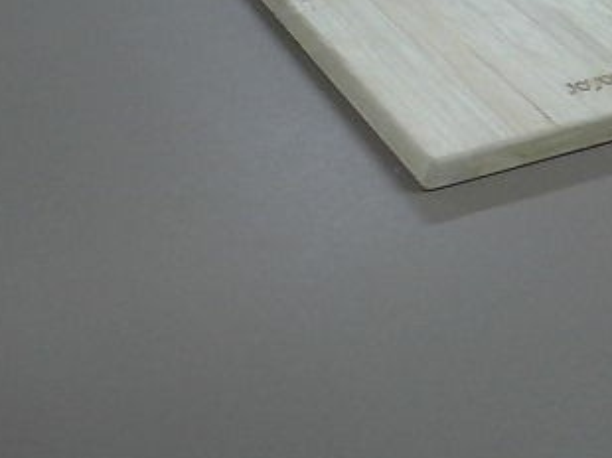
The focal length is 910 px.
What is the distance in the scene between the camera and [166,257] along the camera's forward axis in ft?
1.178

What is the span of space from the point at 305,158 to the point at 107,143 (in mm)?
91

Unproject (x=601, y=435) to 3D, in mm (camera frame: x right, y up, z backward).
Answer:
(97, -68, -301)

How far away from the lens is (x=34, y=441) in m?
0.291

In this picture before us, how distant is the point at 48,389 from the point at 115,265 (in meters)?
0.065

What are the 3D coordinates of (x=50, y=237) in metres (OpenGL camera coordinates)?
(-0.103, -0.004, -0.366)

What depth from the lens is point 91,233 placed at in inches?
14.53

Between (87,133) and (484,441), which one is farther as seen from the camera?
(87,133)

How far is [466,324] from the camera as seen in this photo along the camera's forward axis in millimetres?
336

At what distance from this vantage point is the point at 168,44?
0.485m

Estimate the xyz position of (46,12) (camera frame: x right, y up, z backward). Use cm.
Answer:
(-14.4, 11.9, -50.7)

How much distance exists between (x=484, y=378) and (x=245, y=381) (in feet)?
0.272

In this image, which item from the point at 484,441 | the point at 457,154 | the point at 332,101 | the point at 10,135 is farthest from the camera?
the point at 332,101

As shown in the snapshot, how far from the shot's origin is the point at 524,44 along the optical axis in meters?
0.458

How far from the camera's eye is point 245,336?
1.078 feet

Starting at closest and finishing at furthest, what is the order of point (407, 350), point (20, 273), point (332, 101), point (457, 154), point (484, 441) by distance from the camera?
1. point (484, 441)
2. point (407, 350)
3. point (20, 273)
4. point (457, 154)
5. point (332, 101)

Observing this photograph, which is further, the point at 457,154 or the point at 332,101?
the point at 332,101

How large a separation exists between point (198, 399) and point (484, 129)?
180 mm

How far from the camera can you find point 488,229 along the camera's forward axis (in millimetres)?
378

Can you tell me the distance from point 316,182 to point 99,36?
0.553 ft

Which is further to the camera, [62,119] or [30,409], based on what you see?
[62,119]

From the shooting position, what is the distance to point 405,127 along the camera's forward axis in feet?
1.319

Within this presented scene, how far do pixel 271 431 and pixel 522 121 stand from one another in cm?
19.0
